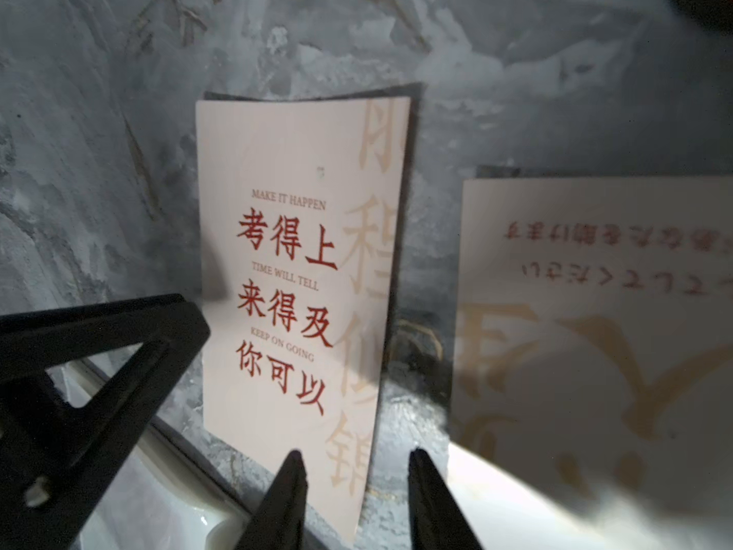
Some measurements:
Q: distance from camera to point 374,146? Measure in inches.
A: 4.1 inches.
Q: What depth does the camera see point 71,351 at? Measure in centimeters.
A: 10.2 centimeters.
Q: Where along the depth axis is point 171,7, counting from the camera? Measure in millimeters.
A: 142 millimeters.
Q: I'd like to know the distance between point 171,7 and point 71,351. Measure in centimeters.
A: 13.2 centimeters.
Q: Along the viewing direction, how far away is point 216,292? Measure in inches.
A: 6.0 inches.
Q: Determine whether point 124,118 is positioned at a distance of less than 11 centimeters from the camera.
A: No.
